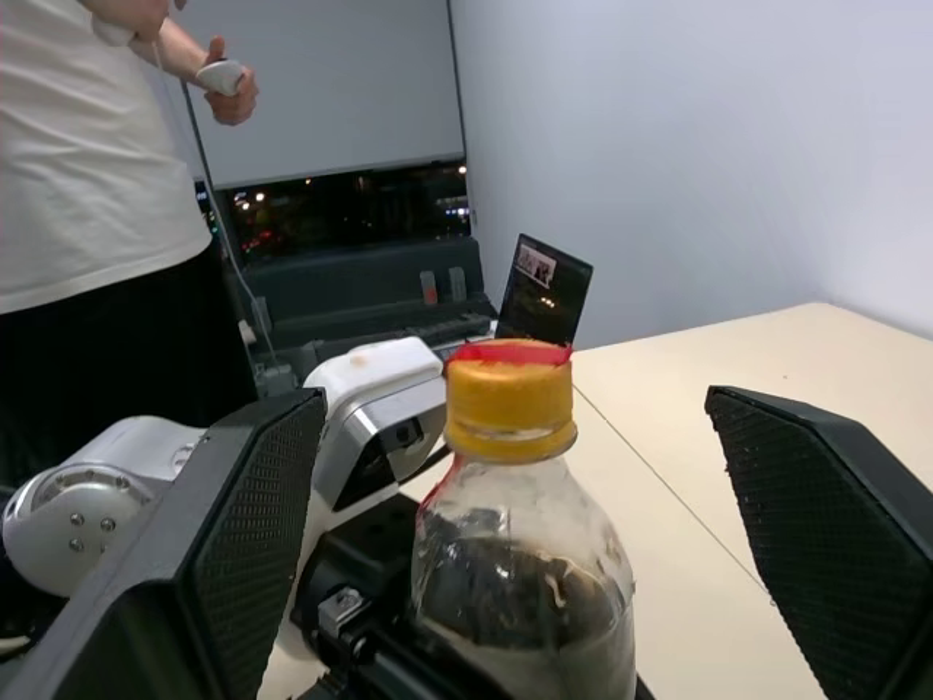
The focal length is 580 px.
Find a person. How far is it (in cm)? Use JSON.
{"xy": [88, 146], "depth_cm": 70.4}
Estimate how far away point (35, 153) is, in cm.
66.9
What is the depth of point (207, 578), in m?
0.06
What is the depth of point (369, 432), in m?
0.15
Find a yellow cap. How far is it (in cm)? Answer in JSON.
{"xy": [506, 401], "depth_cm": 10.5}
